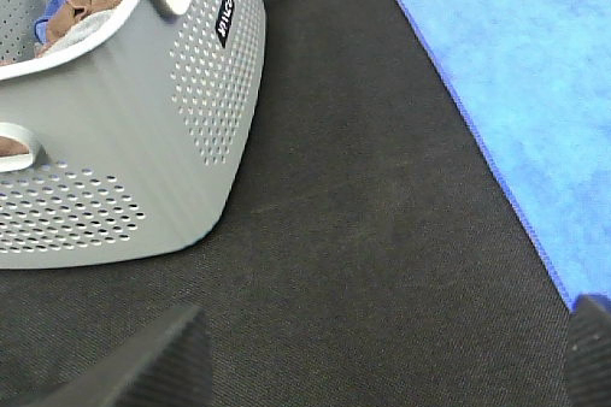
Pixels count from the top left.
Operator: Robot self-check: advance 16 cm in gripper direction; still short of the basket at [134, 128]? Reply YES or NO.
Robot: YES.
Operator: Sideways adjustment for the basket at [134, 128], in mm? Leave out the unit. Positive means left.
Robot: +143
